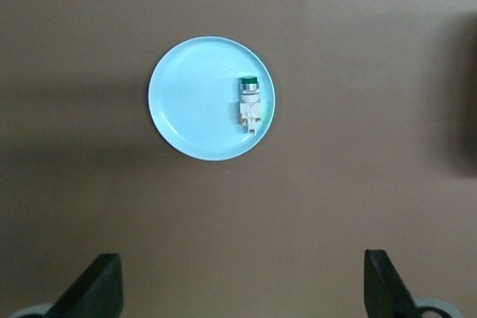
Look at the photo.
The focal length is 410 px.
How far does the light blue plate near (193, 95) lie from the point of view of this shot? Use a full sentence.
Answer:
Looking through the camera, the light blue plate near (193, 95) is about 61.0 centimeters away.
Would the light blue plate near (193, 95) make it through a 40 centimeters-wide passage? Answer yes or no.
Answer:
yes
